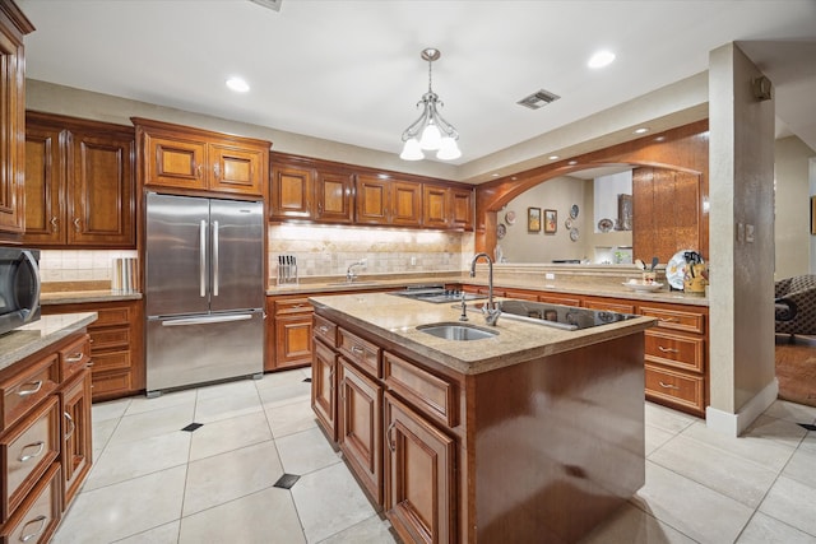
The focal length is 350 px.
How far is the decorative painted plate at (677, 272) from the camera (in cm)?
295.9
